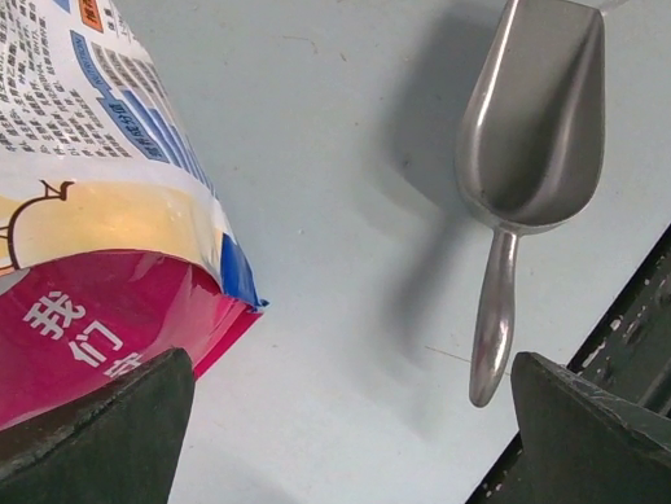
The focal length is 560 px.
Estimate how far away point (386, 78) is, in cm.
33.8
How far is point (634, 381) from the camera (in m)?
0.327
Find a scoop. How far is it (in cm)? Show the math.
Position in the image: (529, 152)
Endpoints: (460, 190), (576, 213)
Apparent size = sqrt((576 - 460)^2 + (213 - 190)^2) = 118 px
True size ≈ 6.4 cm
Depth = focal length * true size / apparent size = 560 * 6.4 / 118 = 30.4 cm
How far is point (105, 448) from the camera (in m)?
0.099
